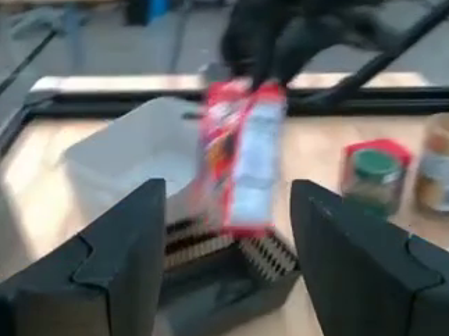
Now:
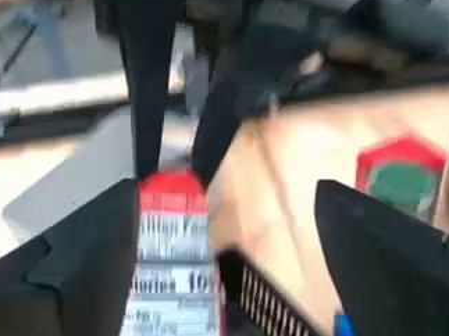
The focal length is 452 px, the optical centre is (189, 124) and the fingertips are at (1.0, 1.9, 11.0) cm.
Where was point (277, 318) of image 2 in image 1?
[269, 252]
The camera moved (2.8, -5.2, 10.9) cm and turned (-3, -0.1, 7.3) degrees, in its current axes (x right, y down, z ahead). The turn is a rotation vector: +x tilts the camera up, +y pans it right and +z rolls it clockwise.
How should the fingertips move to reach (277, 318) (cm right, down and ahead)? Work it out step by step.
In image 1: (269, 252)
Lens distortion: small
With the camera's turn undone = (269, 252) rotated by (3, 0.1, -7.3) degrees = (283, 216)
Shift in y = 216 - 318 = -102 px
Pixels from centre = 216 - 124 = 92 px
Depth = (focal length * move down - pixels from centre * move ahead) / shift = (452 * (-5.2) - 92 * 10.9) / (-102) = (-2350.4 - 1002.8) / (-102) = -3353.2 / (-102) = 32.9 cm
Right of the camera = (x - centre x) * depth / focal length = (277 - 189) * 32.9 / 452 = 6.4 cm
Down from the camera = (y - centre y) * depth / focal length = (318 - 124) * 32.9 / 452 = 14.1 cm
Offset = (right, down, depth) - fingertips = (6.4, 14.1, 32.9) - (1.0, 1.9, 11.0) = (5.4, 12.2, 21.9) cm
Between the fingers? no
